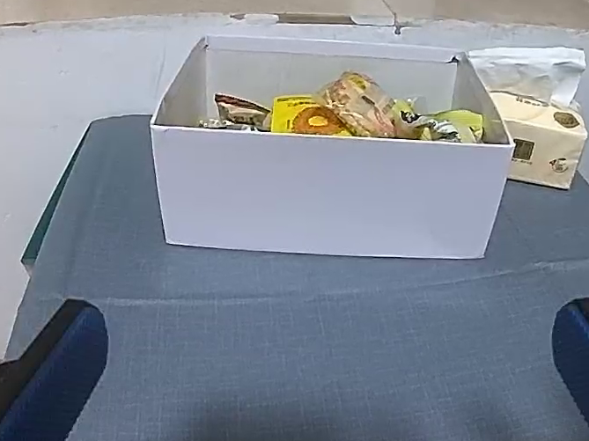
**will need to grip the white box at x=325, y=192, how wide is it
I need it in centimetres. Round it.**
Somewhere near 28 centimetres.

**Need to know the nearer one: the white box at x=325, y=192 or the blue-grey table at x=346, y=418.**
That's the blue-grey table.

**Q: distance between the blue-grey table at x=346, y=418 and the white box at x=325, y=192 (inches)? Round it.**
Just about 7 inches.

